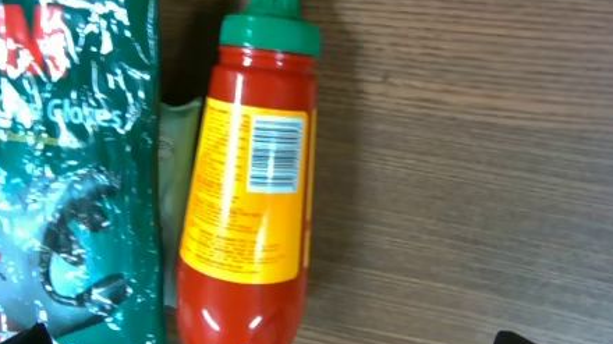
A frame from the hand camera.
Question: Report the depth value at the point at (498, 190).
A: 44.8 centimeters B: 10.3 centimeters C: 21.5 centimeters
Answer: C

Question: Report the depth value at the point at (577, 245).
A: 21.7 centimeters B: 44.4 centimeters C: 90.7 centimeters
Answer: A

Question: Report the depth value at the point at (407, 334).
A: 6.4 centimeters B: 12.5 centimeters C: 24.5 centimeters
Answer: C

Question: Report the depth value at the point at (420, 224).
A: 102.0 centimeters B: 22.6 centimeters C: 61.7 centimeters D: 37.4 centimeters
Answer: B

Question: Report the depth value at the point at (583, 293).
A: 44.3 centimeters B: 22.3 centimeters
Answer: B

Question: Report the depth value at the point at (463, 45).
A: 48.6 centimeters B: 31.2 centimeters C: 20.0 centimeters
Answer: C

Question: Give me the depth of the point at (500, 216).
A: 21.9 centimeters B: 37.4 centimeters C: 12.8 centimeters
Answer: A

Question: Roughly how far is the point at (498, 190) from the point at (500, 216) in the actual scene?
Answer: 1.3 centimeters

